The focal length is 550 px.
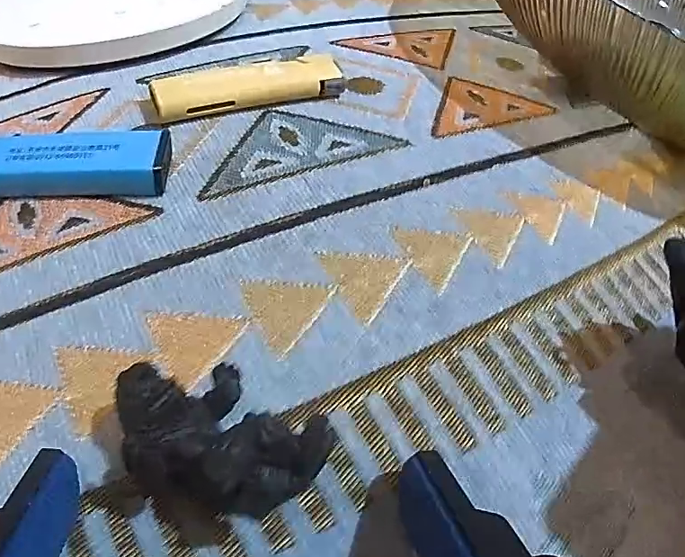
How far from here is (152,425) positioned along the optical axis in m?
0.110

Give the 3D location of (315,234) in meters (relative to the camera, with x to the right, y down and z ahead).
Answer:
(-0.008, -0.014, 0.172)

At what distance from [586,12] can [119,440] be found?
9.07 inches

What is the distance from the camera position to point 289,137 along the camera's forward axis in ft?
0.670

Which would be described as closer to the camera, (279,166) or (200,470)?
(200,470)

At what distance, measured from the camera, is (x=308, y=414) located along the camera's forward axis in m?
0.132

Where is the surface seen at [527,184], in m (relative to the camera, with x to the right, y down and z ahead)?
(0.074, -0.037, 0.209)

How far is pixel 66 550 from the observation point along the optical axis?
0.099m

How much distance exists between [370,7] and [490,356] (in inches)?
9.44

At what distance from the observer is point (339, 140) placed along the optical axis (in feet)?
0.682

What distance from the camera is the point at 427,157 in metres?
0.209

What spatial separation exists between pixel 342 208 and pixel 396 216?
0.060 ft

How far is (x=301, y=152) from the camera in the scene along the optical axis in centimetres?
19.9

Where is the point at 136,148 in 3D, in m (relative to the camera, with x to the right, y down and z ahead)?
(-0.066, -0.044, 0.170)

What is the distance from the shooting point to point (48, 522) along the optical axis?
0.274 ft

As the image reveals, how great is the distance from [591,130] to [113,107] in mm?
223

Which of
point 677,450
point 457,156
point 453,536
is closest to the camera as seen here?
point 453,536

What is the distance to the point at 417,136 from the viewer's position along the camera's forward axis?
8.57 inches

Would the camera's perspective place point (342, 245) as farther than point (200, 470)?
Yes

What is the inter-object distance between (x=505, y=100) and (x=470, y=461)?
185 millimetres

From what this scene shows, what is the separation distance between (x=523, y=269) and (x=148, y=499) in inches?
5.23

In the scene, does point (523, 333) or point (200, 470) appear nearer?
point (200, 470)

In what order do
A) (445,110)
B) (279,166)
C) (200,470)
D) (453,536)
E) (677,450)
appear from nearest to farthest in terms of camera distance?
(453,536), (200,470), (677,450), (279,166), (445,110)
